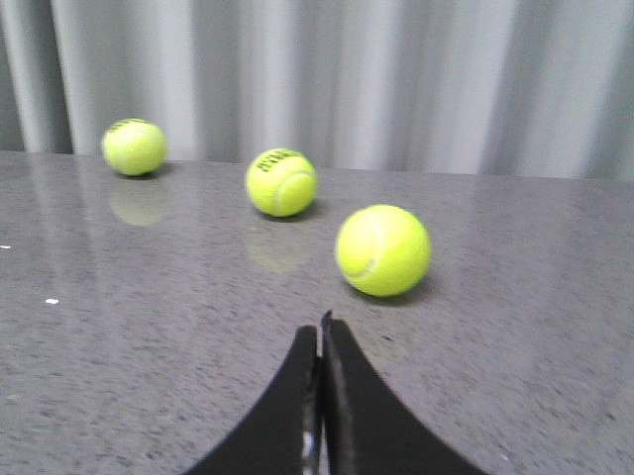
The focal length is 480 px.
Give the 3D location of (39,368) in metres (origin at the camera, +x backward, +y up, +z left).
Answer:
(-0.270, -0.078, 0.155)

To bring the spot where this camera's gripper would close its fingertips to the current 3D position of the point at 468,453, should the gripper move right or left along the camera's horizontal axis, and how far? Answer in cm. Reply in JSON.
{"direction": "right", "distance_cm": 6.7}

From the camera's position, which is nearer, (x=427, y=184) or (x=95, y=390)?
(x=95, y=390)

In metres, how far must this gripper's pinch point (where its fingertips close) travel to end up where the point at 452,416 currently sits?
0.158

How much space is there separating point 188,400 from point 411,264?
0.159 meters

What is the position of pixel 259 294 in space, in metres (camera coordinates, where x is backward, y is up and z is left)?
(-0.344, -0.048, 0.044)

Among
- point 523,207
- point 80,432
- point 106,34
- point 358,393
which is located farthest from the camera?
point 106,34

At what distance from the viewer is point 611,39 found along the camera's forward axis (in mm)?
577

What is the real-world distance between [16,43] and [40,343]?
18.76 inches

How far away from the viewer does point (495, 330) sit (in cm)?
31.6

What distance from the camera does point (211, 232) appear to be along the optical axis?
1.434 feet

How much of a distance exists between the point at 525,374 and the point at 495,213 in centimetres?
25.9

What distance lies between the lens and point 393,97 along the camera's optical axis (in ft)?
1.988

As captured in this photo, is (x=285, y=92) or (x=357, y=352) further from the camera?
(x=285, y=92)

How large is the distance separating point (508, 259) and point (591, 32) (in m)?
0.346

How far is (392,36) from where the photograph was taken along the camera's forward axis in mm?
575

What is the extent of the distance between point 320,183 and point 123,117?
0.274 meters

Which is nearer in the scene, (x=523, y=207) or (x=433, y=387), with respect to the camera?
(x=433, y=387)

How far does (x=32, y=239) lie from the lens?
1.359 ft

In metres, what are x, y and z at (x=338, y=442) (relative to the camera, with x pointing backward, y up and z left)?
(-0.077, -0.034, -0.003)

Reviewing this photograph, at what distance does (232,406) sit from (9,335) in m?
0.153

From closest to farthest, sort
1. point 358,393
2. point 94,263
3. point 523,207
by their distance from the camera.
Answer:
point 358,393
point 94,263
point 523,207

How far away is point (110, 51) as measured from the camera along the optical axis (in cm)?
59.7

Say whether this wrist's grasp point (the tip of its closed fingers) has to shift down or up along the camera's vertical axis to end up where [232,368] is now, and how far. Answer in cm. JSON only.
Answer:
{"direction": "down", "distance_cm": 4.7}

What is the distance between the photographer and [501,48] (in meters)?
0.580

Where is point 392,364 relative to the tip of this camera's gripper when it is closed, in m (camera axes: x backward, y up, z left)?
(-0.162, -0.047, -0.041)

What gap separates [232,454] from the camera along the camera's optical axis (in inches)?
2.60
